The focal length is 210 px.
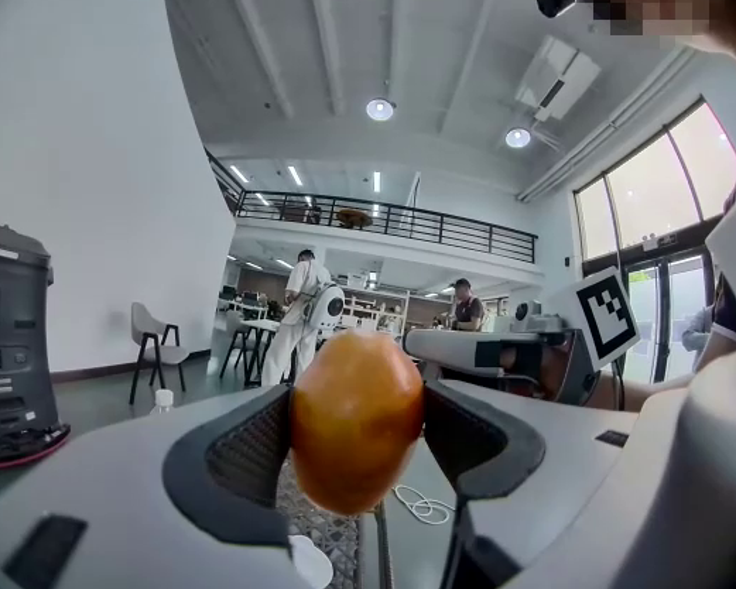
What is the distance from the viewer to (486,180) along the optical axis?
465.2cm

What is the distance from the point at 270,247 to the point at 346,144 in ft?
11.88

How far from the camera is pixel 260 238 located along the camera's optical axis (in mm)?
4507

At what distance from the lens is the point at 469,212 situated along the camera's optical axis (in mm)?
5071

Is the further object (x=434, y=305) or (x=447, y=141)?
(x=434, y=305)

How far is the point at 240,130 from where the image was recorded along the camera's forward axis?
4.67 m

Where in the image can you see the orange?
[356,420]

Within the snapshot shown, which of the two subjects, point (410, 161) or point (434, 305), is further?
point (434, 305)

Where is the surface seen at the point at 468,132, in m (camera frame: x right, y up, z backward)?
(2.515, 3.921, -4.179)

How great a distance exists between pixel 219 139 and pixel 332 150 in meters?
3.73

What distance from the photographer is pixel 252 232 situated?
4492 mm

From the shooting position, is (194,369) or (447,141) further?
(447,141)

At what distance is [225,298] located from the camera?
714.6 centimetres

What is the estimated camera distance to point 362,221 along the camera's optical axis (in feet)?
16.27

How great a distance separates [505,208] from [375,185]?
13.304 ft

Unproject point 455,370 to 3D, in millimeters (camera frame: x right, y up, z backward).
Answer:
(71, -62, -163)

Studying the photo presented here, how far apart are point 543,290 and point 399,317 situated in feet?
11.79

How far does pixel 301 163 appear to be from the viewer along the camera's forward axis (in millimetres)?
5929
